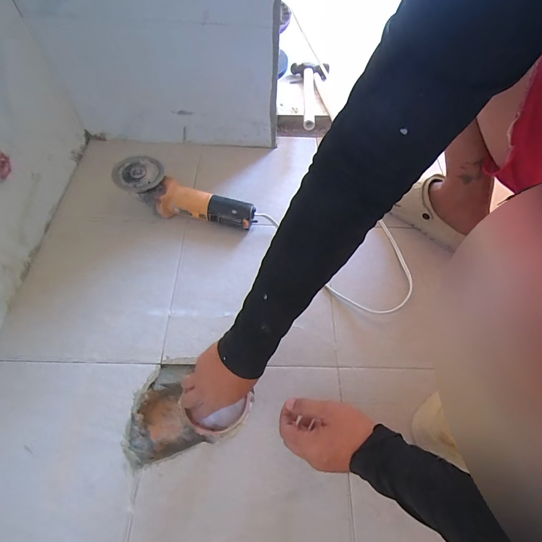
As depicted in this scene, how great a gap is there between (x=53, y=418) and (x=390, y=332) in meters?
0.544

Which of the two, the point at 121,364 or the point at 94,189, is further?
the point at 94,189

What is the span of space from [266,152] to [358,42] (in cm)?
105.7

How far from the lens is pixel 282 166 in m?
0.728

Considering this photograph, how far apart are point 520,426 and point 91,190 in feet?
2.755

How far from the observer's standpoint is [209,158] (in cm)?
75.5

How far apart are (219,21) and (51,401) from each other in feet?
2.202

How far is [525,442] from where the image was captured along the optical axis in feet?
1.285

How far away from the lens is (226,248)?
2.057ft

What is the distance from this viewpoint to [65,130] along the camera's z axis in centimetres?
69.5

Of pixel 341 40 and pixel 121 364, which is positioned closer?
pixel 121 364

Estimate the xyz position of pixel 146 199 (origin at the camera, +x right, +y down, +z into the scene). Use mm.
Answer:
(-237, -136, 590)

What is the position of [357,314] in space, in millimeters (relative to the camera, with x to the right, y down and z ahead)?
(155, 78, 557)

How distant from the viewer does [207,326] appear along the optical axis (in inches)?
21.22

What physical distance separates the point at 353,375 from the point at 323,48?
54.46 inches

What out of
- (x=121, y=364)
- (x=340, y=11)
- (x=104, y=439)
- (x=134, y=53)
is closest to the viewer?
(x=104, y=439)

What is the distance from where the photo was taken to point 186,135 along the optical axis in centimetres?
73.1

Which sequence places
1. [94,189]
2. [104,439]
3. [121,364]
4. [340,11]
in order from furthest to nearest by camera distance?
[340,11] > [94,189] > [121,364] > [104,439]

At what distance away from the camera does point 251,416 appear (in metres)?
0.470

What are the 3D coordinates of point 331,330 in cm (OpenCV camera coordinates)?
(10.6, 10.5, 54.3)

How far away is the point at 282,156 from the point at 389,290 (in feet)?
1.306

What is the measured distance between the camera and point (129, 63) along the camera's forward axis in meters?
0.579
